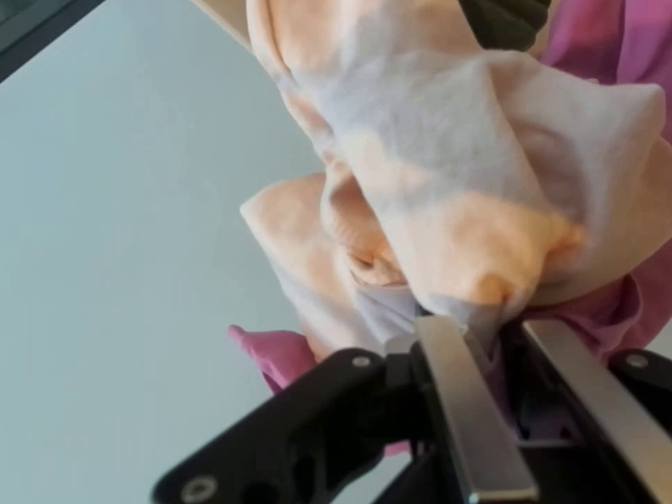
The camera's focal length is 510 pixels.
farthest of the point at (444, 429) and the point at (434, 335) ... The point at (434, 335).
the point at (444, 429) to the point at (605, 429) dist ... 0.029m.
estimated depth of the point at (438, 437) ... 0.088m.
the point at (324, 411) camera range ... 0.100m.
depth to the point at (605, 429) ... 0.088m.
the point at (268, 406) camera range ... 0.100m.
